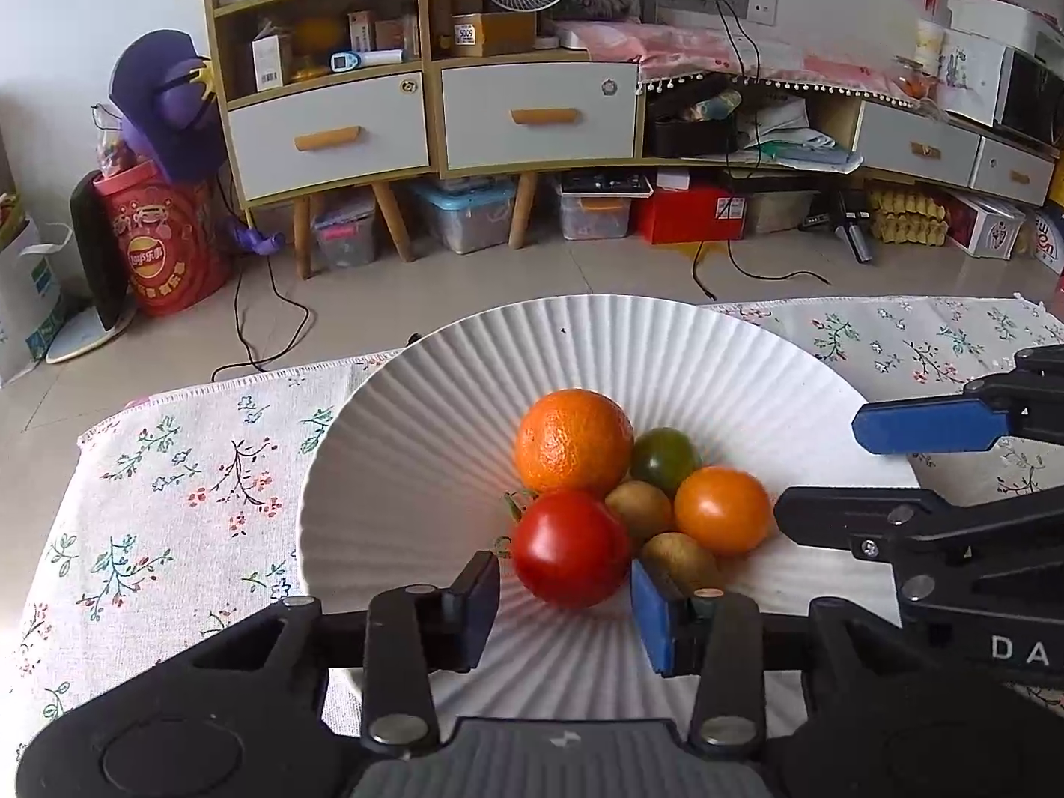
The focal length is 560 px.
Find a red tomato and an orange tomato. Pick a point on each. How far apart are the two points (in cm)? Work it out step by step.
Red tomato: at (570, 549), depth ~ 15.4 cm
Orange tomato: at (724, 509), depth ~ 16.8 cm
Gap in the image plane ~ 4.9 cm
Depth gap = 16.8 - 15.4 = 1.4 cm
Straight-line distance = sqrt(gap in the image plane**2 + depth gap**2) = sqrt(4.9**2 + 1.4**2) = 5.1 cm
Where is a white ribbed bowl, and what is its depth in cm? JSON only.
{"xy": [412, 468], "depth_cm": 18.8}
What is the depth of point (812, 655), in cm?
8.9
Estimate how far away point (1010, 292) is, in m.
1.10
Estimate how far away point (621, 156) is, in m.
0.95
